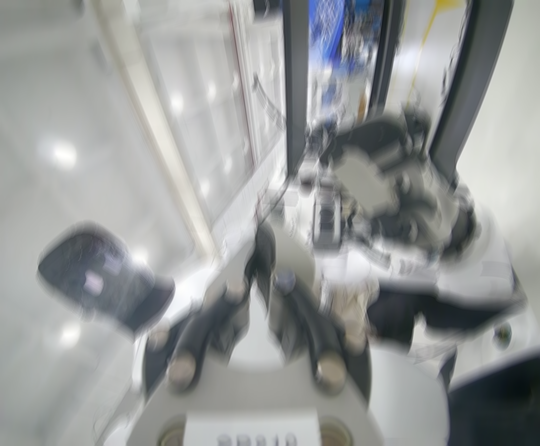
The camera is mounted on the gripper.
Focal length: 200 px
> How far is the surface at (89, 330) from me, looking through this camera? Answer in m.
2.51 m.
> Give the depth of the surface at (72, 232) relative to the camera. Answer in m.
0.38 m.
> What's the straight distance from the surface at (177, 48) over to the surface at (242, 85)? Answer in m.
1.35 m.
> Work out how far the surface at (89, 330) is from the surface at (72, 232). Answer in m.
3.21 m.
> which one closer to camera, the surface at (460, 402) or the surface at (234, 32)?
The surface at (460, 402).
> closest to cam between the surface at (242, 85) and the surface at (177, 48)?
The surface at (177, 48).
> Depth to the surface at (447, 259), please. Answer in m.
0.19 m.
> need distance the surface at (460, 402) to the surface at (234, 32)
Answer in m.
4.78 m.
